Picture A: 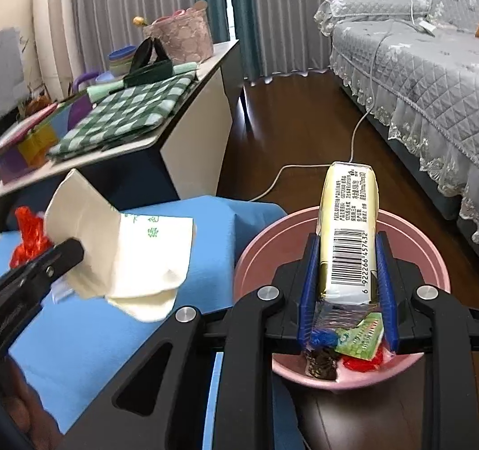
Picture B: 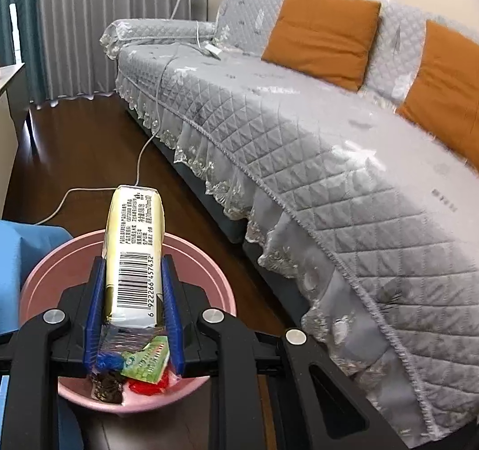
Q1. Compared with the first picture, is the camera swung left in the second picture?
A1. no

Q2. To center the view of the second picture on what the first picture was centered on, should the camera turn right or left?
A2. left

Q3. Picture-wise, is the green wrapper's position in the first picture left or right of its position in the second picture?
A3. right

